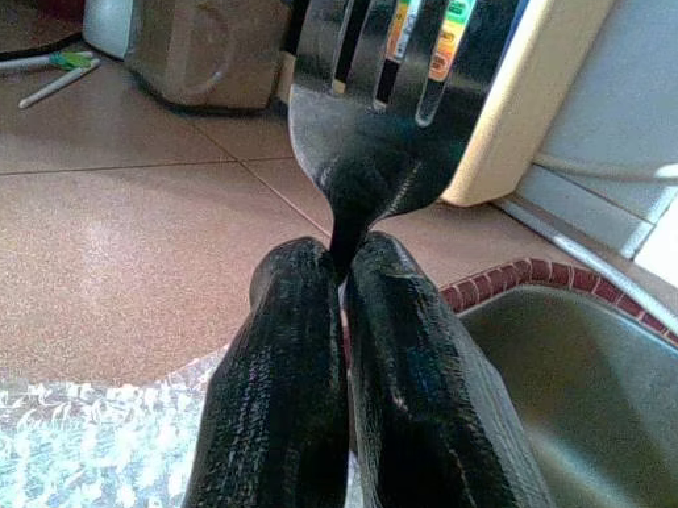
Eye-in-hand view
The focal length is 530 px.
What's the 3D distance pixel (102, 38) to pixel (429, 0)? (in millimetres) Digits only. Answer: 504
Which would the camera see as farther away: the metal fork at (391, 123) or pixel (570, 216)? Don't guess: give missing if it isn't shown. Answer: pixel (570, 216)
